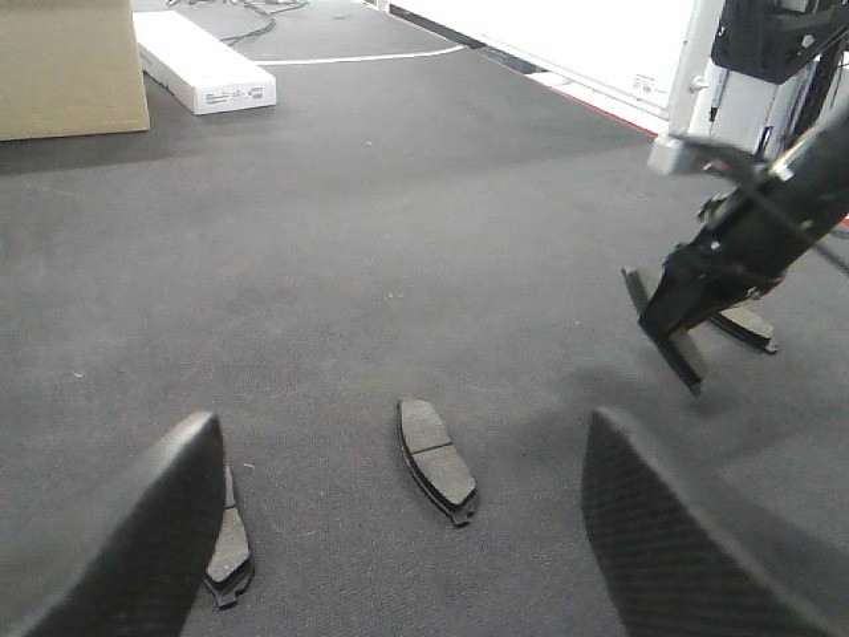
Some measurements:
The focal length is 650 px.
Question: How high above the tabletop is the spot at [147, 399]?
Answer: Relative to the tabletop, the height of the spot at [147, 399] is 0.0 cm.

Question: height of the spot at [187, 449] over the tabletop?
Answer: Relative to the tabletop, the height of the spot at [187, 449] is 27.0 cm.

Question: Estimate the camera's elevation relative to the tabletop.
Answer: The camera is 35.2 cm above the tabletop.

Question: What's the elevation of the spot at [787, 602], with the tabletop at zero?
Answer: The spot at [787, 602] is 28.9 cm above the tabletop.

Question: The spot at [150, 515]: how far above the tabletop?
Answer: The spot at [150, 515] is 27.3 cm above the tabletop.

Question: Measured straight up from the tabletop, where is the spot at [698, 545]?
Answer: Measured up from the tabletop, the spot at [698, 545] is at 28.0 cm.

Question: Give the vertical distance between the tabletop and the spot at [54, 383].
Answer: Measured up from the tabletop, the spot at [54, 383] is at 0.0 cm.

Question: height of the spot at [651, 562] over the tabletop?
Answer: Relative to the tabletop, the height of the spot at [651, 562] is 26.8 cm.

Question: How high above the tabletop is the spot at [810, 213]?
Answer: The spot at [810, 213] is 18.1 cm above the tabletop.

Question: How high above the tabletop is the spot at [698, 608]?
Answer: The spot at [698, 608] is 27.4 cm above the tabletop.

